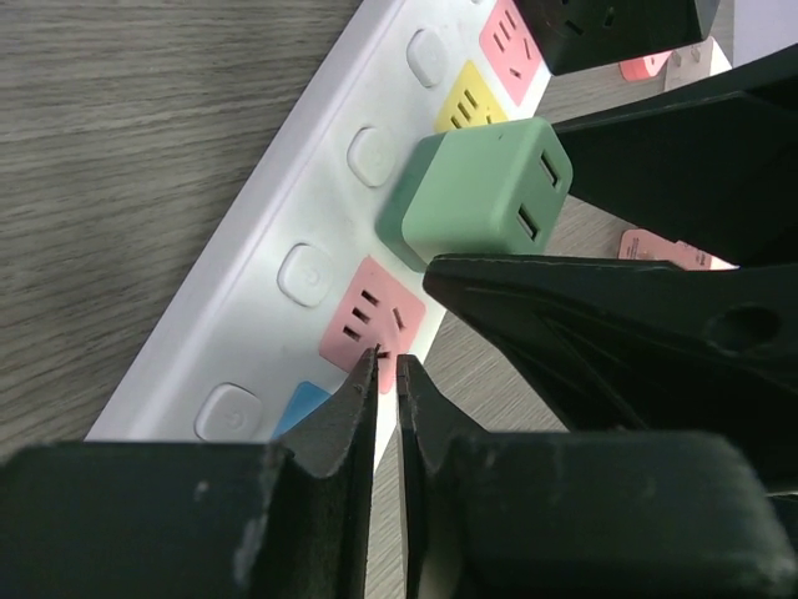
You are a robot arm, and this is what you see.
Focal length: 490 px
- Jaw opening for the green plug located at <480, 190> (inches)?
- 2.2in
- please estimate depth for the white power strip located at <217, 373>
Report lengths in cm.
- 12.0cm
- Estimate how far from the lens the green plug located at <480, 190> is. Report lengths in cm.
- 12.7cm
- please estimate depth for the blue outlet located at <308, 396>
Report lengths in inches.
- 5.5in
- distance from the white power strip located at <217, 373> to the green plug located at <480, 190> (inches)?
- 3.2in
